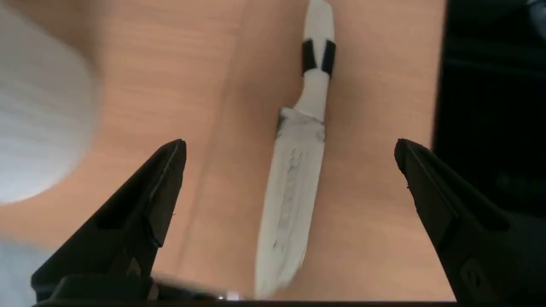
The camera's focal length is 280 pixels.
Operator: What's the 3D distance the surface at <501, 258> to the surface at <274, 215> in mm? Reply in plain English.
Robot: Roughly 154 mm in a straight line.
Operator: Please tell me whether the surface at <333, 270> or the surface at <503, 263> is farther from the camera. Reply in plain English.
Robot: The surface at <333, 270> is further away.
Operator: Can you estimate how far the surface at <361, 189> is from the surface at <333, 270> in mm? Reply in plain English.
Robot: Straight line: 71 mm.
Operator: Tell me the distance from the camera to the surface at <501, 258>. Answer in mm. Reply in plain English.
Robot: That's 67 mm.
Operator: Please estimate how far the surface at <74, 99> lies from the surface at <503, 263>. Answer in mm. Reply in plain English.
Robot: Close to 295 mm.
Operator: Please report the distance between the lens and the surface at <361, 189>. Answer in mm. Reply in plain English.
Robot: Roughly 240 mm from the viewpoint.
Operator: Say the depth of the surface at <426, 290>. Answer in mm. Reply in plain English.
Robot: About 222 mm from the camera.
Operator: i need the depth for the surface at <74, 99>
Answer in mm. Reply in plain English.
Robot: Approximately 241 mm.
